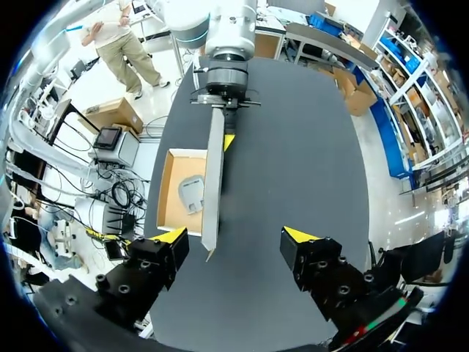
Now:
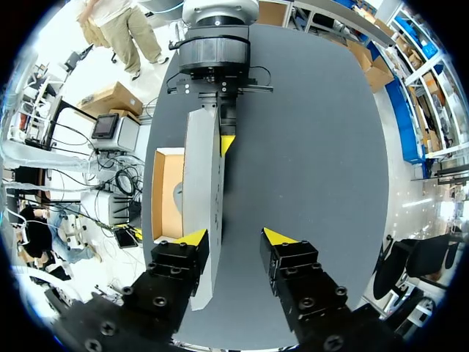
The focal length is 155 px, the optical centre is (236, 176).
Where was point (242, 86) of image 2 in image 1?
[241, 102]
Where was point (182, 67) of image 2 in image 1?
[208, 84]
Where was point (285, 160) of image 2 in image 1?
[272, 163]
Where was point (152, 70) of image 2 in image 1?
[152, 93]
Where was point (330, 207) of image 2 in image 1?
[314, 202]
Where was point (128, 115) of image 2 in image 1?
[130, 131]
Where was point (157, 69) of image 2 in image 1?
[158, 92]
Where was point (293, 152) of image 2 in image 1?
[279, 157]
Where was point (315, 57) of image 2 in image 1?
[299, 84]
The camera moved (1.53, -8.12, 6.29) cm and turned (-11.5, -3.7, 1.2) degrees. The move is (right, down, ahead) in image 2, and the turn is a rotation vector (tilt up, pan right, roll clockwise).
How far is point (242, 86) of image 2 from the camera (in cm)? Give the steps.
Same point in image 1: (241, 102)
Lens distortion: too large to triangulate
Depth by eye ≈ 17.1 cm
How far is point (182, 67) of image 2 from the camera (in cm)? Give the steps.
Same point in image 1: (208, 84)
Lens distortion: too large to triangulate
Depth by eye ≈ 10.6 cm
